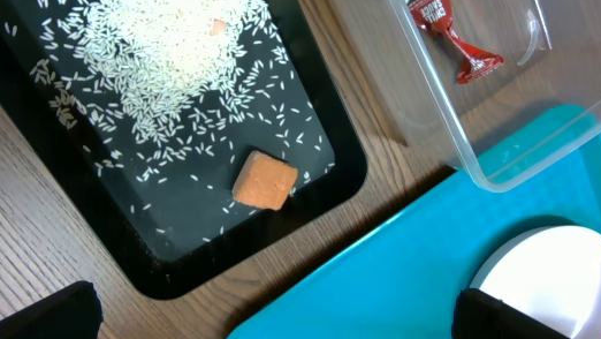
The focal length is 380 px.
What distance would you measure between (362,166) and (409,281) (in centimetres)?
14.2

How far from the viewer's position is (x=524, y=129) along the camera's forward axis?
0.354 m

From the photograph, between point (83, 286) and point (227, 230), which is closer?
point (83, 286)

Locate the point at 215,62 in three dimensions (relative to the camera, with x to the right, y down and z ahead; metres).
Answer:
(-0.061, -0.077, 0.266)

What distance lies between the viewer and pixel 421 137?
0.963ft

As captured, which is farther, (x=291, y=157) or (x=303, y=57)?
(x=291, y=157)

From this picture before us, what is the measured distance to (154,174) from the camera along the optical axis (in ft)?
0.890

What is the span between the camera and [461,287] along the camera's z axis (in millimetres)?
372

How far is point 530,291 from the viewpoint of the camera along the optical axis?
0.381 m

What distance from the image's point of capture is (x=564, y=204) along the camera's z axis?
15.14 inches

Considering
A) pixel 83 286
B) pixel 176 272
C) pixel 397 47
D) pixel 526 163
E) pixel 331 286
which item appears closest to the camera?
pixel 83 286

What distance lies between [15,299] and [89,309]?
0.249 metres

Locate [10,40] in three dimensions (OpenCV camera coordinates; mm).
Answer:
(-188, -83, 229)

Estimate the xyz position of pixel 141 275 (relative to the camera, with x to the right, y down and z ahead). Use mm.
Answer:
(-115, 76, 261)

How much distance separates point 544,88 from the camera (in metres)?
0.353

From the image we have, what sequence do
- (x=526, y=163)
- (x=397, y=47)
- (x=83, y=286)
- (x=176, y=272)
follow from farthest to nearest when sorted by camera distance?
(x=176, y=272) → (x=526, y=163) → (x=397, y=47) → (x=83, y=286)

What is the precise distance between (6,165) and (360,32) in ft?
0.880

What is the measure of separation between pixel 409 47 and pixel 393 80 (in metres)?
0.065

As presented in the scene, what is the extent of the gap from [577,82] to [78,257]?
1.493ft

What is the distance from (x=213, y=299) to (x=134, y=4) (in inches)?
9.16

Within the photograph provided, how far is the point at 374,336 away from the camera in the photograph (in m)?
0.358

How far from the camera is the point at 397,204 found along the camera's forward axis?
338 mm

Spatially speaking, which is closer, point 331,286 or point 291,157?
point 291,157
